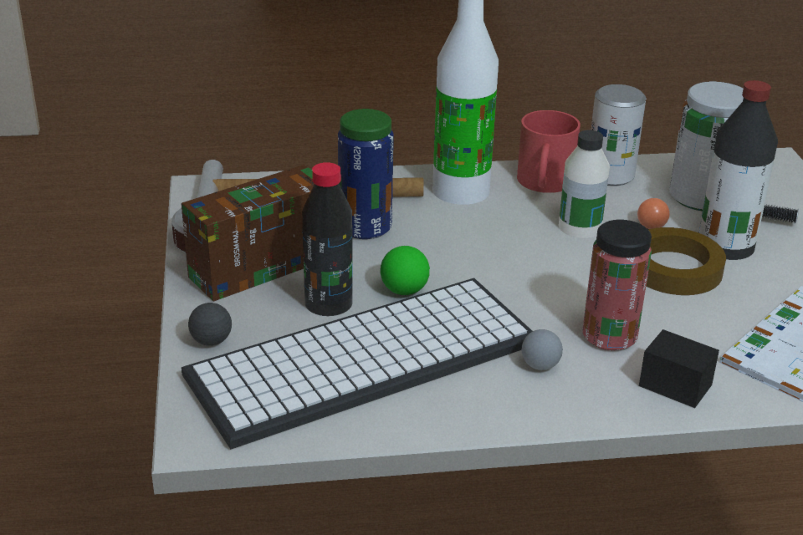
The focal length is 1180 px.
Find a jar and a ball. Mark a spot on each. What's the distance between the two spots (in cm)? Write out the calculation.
Jar: at (616, 284), depth ≈ 121.7 cm
Ball: at (405, 270), depth ≈ 131.4 cm
Offset across the image ≈ 21.9 cm
Depth offset = 131.4 − 121.7 = 9.7 cm
Distance = √(offset across the image² + depth offset²) = √(21.9² + 9.7²) = 24.0 cm
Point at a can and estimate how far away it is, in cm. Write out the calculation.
Location: (619, 129)
Opposite edges: (609, 185), (621, 85)
Span in the image = √((621 − 609)² + (185 − 85)²) = 101 px
True span ≈ 13.3 cm
Depth = focal length × true span ÷ span in the image = 1180 × 13.3 ÷ 101 = 155.4 cm
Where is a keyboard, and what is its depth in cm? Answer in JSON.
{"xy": [352, 360], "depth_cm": 121.8}
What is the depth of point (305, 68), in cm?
356.3
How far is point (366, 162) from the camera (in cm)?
138.7
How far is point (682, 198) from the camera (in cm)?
152.8
